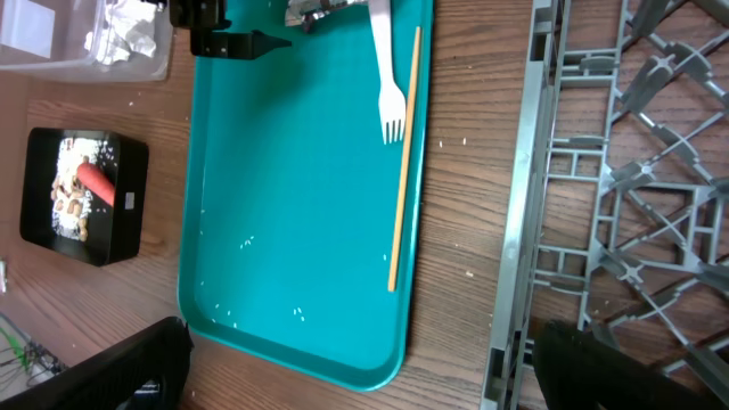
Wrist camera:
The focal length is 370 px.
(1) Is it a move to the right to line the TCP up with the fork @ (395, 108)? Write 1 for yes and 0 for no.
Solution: 1
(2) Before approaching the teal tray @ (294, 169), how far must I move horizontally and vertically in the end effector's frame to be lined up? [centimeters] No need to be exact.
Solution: left: 7 centimeters, then down: 6 centimeters
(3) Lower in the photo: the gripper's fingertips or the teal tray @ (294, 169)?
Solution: the gripper's fingertips
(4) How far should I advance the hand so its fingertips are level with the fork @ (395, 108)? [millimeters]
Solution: 269 millimeters
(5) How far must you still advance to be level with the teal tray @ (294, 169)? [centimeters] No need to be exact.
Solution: 30 centimeters
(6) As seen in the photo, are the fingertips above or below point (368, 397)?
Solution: above
